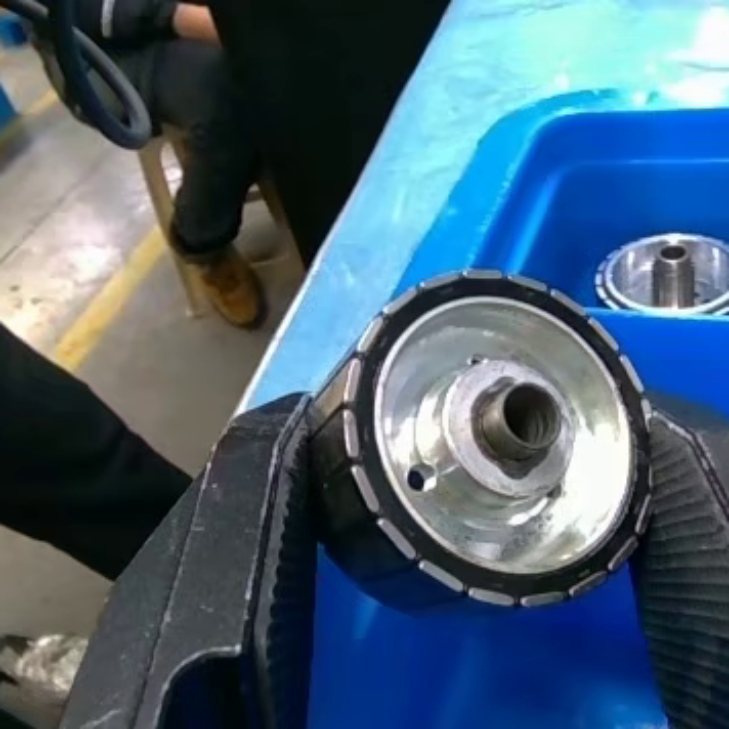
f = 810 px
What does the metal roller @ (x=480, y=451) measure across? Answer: Somewhere near 37 millimeters.
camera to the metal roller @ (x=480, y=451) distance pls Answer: 83 millimeters from the camera.
